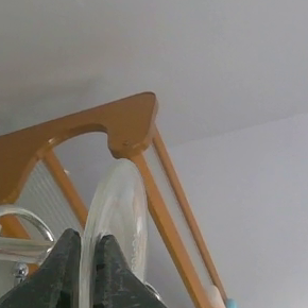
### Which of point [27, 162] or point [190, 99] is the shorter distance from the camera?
Point [27, 162]

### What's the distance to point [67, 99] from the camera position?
About 57 centimetres

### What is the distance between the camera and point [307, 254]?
About 78 centimetres

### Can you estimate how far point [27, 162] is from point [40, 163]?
About 7 centimetres

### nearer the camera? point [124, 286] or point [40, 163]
Point [124, 286]

